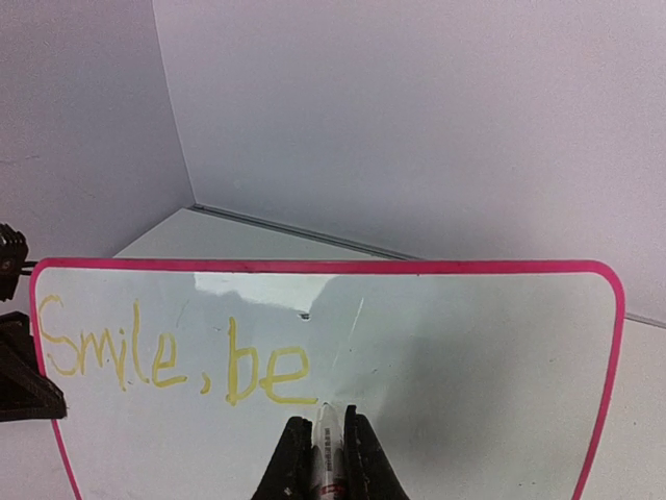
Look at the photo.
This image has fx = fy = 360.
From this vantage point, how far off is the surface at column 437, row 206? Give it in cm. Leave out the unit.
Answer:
53.5
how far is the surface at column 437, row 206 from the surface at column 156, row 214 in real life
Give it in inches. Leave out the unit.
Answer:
24.3
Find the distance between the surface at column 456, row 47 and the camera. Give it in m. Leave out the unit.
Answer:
0.390
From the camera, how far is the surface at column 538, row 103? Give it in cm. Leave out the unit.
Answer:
37.3
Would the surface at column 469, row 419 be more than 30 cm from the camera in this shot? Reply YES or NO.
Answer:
NO.
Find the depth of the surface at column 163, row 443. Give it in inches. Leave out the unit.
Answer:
6.7
